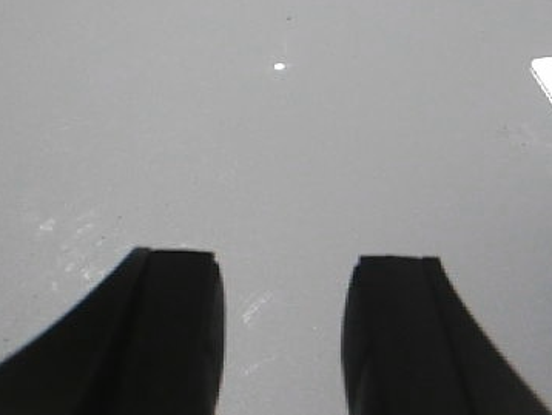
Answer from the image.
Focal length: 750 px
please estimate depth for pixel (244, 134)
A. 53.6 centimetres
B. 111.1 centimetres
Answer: A
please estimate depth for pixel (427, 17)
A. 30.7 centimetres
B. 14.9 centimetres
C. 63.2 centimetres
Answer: C
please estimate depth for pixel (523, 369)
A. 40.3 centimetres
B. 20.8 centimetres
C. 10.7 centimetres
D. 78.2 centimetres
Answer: A
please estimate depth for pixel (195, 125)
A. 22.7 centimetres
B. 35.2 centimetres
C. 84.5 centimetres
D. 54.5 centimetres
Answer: D
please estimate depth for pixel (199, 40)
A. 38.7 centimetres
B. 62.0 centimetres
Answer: B
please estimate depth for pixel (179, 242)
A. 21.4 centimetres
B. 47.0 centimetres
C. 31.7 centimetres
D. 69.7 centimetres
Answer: B
